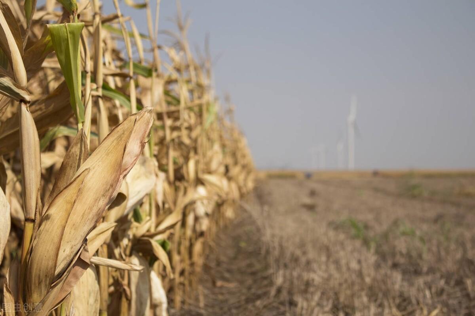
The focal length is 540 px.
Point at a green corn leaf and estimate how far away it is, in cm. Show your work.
Pixel: (69, 60)
Endpoints: (75, 1), (80, 122)
Apparent size = sqrt((80 - 75)^2 + (122 - 1)^2) = 121 px
Real size ≈ 15.0 cm
Distance from the camera = focal length * real size / apparent size = 540 * 15.0 / 121 = 66.9 cm
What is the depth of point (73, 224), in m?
0.64
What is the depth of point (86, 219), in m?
0.64
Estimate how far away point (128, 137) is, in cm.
65.6
